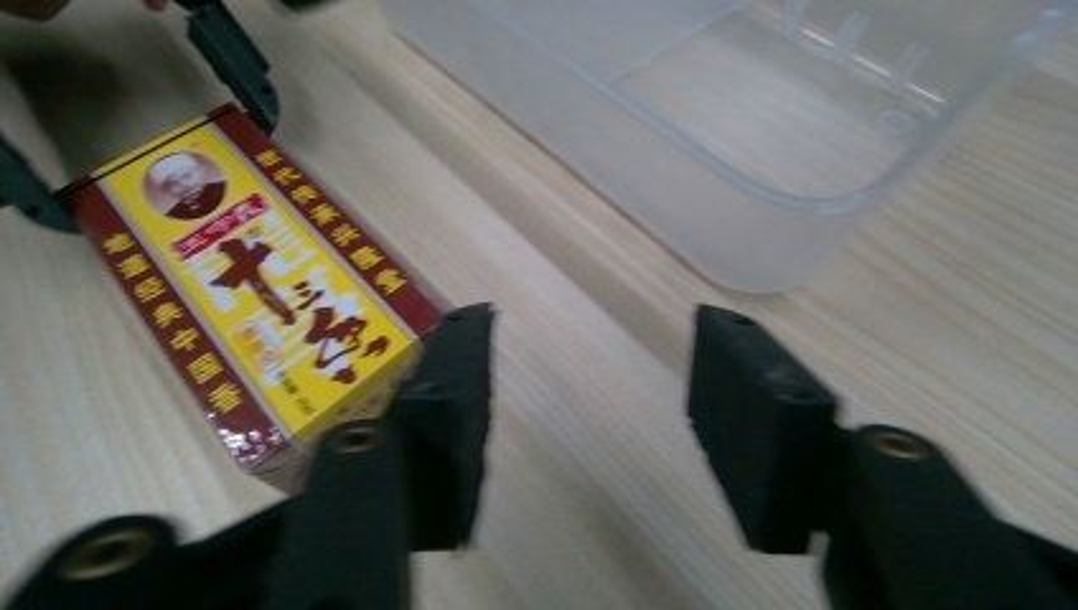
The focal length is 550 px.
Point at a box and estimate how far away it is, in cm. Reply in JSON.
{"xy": [291, 316], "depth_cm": 14.0}
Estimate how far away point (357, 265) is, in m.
0.148
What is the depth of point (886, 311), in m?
0.166
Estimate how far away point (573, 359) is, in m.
0.159
